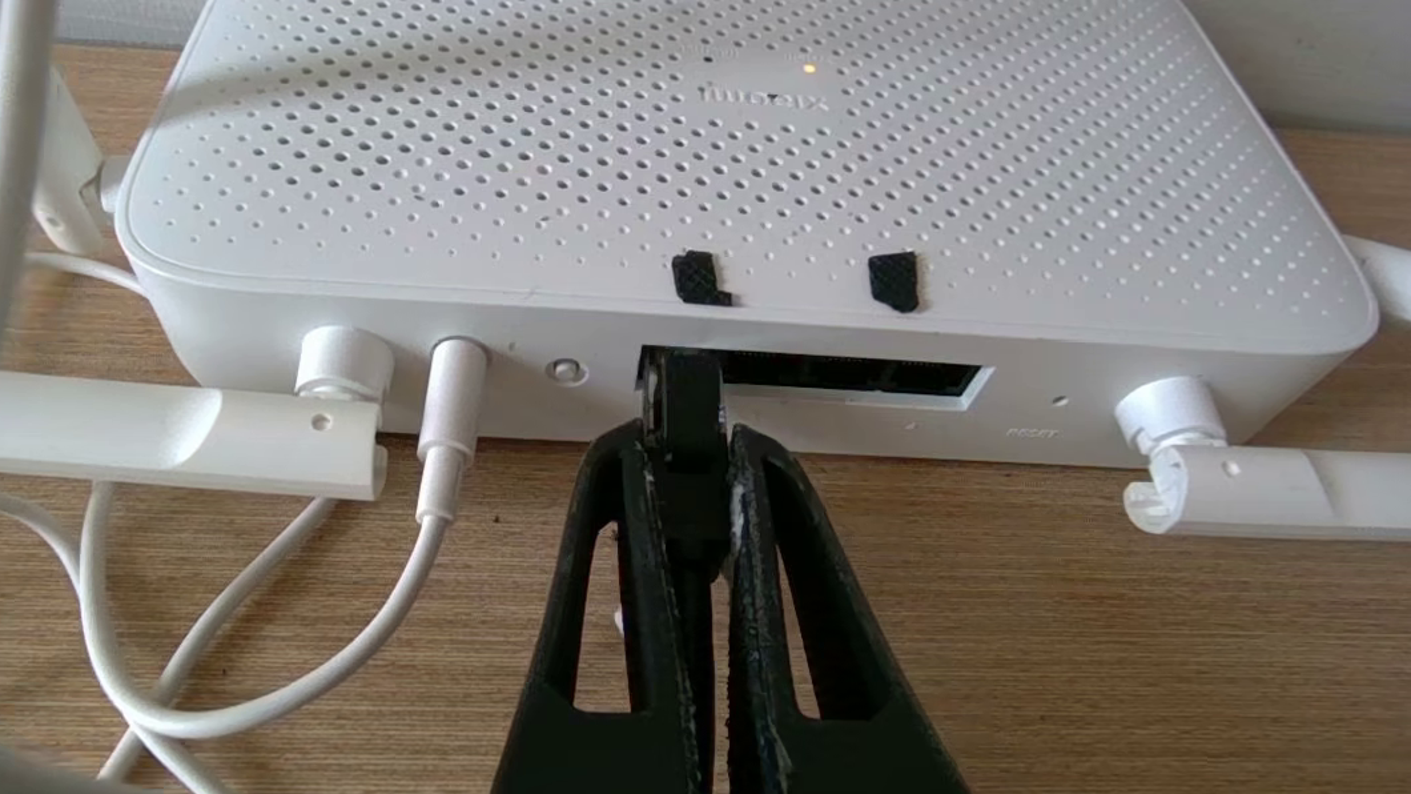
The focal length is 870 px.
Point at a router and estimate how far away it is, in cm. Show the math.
Pixel: (746, 172)
Endpoints: (117, 234), (1341, 234)
Size in the image = 1341 - 117 = 1224 px
Actual size ~ 20.0 cm
Distance from the camera = focal length * actual size / size in the image = 870 * 20.0 / 1224 = 14.2 cm
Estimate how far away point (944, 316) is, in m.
0.13
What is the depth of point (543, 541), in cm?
14.1
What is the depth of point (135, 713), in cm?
10.3
